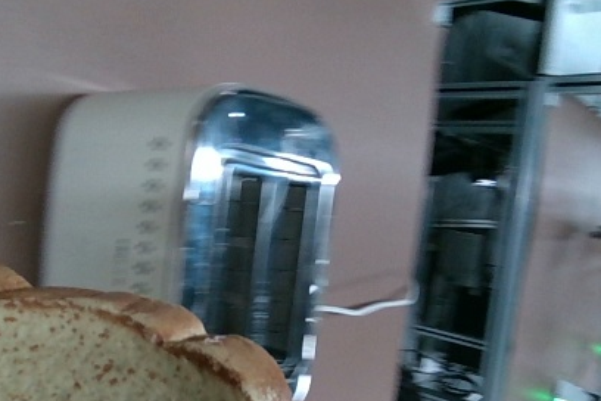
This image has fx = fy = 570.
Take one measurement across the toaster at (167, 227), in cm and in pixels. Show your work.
Actual size ≈ 22.6 cm
Endpoints: (47, 208), (327, 253)
Size in the image = √((327 − 47)² + (253 − 208)²) = 284 px
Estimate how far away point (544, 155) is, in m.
1.47
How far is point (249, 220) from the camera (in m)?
0.39
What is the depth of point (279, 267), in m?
0.44
